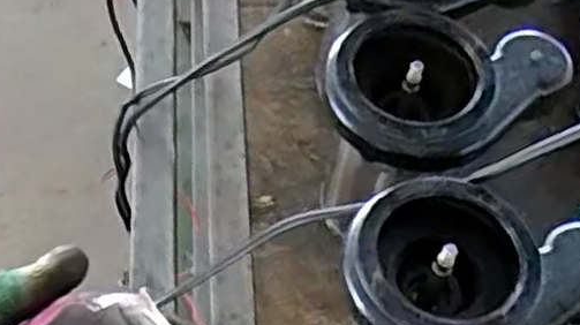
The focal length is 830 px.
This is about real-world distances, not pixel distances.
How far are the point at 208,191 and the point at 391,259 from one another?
9.25 inches

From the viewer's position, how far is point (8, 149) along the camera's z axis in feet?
5.46

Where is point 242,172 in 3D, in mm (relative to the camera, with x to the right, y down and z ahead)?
(-41, 9, 722)

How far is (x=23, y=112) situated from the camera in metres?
1.74

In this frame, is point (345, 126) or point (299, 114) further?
point (299, 114)

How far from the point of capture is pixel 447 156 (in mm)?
549

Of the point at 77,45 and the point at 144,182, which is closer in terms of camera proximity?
the point at 144,182

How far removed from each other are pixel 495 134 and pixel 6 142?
1318 mm

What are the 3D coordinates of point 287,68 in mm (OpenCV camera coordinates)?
(-2, -90, 798)

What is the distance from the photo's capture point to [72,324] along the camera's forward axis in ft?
1.20

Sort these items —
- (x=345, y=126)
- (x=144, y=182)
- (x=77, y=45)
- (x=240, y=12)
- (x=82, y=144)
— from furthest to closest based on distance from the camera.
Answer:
1. (x=77, y=45)
2. (x=82, y=144)
3. (x=240, y=12)
4. (x=144, y=182)
5. (x=345, y=126)

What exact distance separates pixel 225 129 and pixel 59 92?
3.707 feet

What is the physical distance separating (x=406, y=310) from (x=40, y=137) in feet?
4.43

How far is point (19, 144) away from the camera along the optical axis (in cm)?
167.0

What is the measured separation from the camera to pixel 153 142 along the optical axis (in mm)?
744

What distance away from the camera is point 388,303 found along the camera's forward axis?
18.49 inches

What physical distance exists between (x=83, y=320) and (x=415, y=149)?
0.26m

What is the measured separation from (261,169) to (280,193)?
0.088ft

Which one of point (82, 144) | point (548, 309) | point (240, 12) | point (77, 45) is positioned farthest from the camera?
point (77, 45)

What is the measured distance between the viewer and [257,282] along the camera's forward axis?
67.8 cm

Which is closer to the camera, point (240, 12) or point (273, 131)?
point (273, 131)

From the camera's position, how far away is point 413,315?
0.47 metres

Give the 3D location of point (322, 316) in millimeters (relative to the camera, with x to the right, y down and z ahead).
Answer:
(26, 124, 665)
